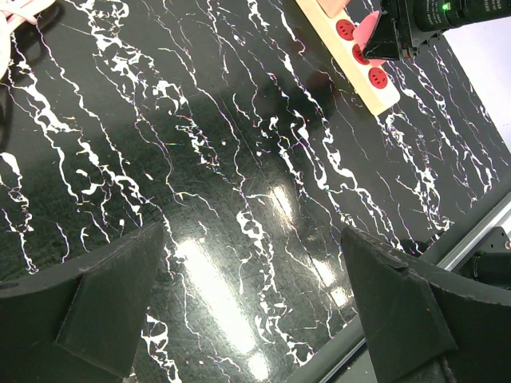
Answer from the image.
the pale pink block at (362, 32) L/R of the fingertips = Right
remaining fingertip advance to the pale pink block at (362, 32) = 39.4 centimeters
